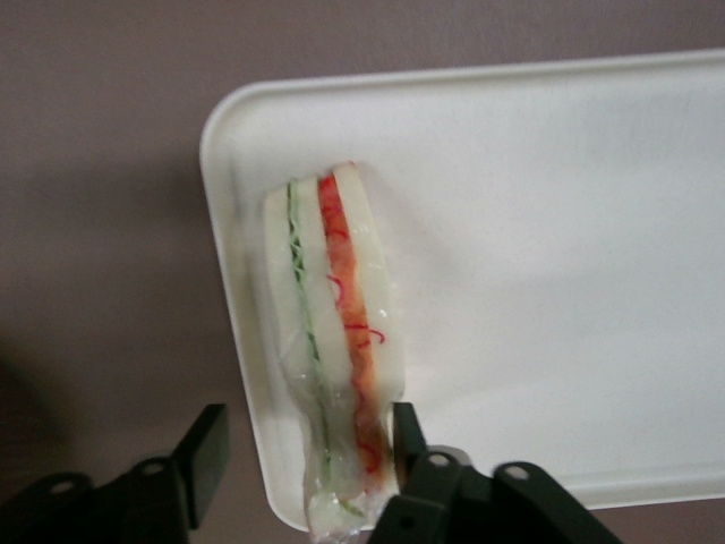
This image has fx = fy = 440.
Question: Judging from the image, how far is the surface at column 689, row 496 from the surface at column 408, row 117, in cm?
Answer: Estimated: 30.7 centimetres.

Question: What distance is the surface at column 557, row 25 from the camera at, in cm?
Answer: About 19.5 centimetres from the camera.

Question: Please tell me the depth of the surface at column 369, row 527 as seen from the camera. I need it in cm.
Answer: Its depth is about 17.1 centimetres.

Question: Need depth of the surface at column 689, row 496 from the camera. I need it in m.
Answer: I'd estimate 0.292 metres.

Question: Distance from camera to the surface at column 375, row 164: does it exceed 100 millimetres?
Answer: yep

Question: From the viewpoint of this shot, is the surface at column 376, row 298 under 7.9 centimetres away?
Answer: nope

